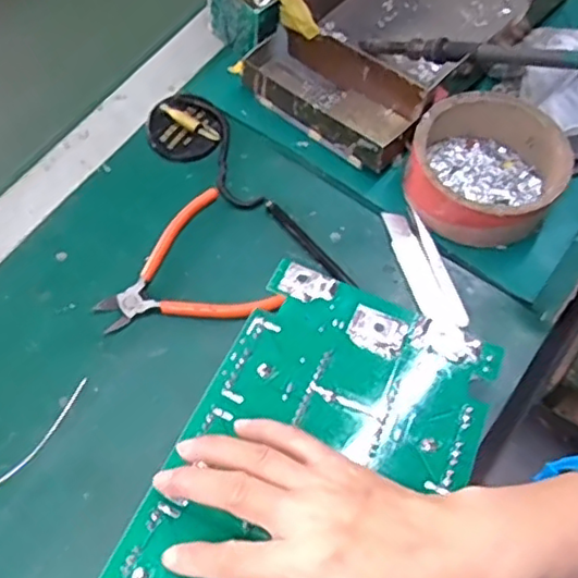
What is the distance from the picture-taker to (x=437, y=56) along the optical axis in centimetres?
61.4

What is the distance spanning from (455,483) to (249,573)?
0.122 metres

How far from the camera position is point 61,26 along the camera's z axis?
0.880 meters

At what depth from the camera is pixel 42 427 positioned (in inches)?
19.72

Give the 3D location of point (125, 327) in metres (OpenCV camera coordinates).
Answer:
(-0.130, 0.030, 0.536)

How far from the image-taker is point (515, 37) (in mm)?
698

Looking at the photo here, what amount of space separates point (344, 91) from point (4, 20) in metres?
0.491

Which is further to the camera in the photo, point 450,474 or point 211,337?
point 211,337

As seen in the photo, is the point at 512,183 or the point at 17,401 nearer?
the point at 17,401

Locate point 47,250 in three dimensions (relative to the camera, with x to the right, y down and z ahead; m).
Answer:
(-0.202, -0.032, 0.561)

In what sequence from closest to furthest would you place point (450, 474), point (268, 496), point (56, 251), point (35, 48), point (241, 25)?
point (268, 496)
point (450, 474)
point (56, 251)
point (241, 25)
point (35, 48)

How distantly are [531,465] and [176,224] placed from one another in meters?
0.980

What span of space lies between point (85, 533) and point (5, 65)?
64.6cm

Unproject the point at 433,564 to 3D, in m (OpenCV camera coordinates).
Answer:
(0.058, 0.111, 0.281)

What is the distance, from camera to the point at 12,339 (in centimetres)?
53.4

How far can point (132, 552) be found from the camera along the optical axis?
12.24 inches

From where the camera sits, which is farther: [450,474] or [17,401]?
[17,401]

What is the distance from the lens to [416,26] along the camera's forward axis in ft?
2.250

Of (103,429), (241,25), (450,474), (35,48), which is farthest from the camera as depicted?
(35,48)

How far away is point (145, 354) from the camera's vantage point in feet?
1.720

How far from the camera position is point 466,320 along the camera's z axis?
55.9 cm

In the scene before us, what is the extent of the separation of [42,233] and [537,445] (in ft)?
3.416

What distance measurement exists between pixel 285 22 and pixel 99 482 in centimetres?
42.4
